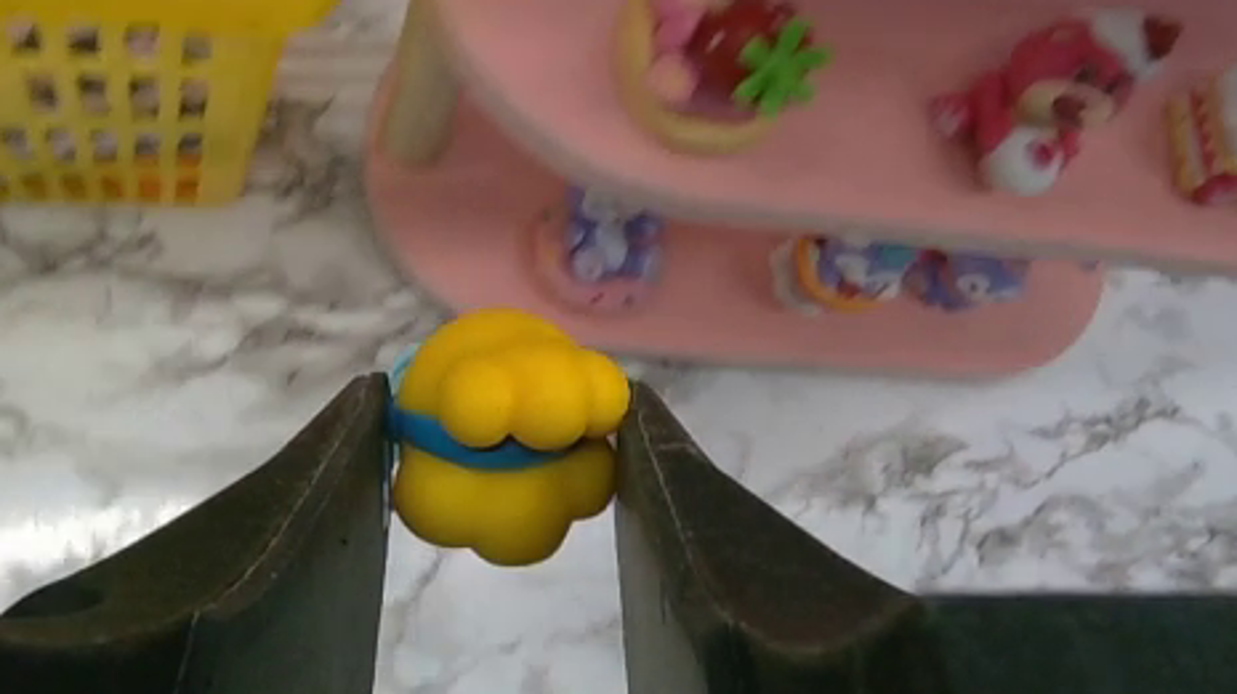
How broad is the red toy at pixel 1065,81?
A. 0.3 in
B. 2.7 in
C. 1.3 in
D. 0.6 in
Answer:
C.
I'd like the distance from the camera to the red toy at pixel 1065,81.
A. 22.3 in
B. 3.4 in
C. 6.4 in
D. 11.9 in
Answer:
D.
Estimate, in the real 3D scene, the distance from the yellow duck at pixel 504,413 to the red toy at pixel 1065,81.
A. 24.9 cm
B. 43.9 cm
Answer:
A.
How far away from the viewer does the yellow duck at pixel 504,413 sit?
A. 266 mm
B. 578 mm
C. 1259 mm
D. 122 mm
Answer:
D.
